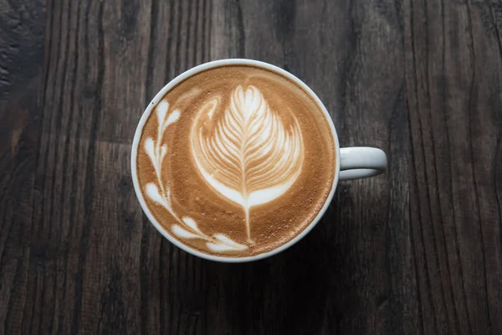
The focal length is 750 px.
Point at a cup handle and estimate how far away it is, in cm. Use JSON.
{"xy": [361, 162], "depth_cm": 36.3}
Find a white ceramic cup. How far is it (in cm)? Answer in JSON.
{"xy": [344, 159], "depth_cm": 36.1}
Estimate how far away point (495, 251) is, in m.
0.41
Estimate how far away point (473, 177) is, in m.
0.41
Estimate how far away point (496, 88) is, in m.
0.41
